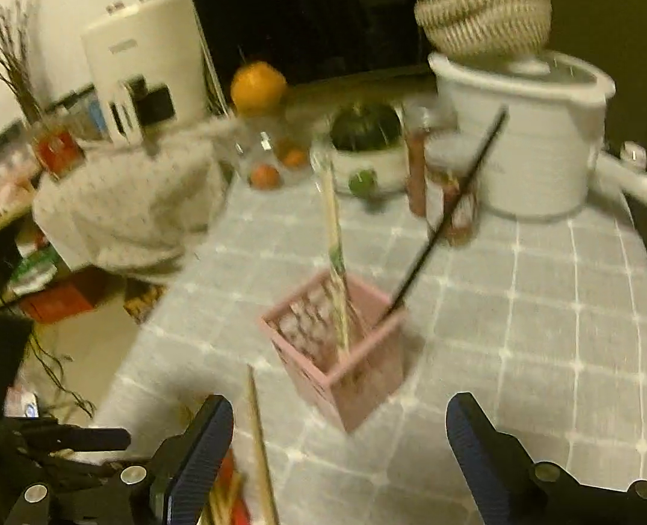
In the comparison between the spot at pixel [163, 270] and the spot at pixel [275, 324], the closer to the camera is the spot at pixel [275, 324].
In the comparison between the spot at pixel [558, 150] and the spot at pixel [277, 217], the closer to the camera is the spot at pixel [558, 150].
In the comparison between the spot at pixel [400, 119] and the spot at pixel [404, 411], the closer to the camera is the spot at pixel [404, 411].
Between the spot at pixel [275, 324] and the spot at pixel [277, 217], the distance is 274 mm.
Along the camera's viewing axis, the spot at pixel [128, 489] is 65 mm out.
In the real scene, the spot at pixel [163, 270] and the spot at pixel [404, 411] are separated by 641 mm, point to point.
